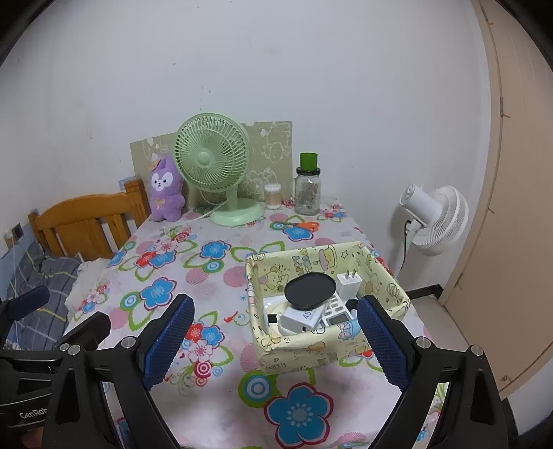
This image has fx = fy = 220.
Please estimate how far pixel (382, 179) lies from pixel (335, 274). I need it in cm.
58.4
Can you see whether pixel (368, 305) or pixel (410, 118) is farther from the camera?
pixel (410, 118)
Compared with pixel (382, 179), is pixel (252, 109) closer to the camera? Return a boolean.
true
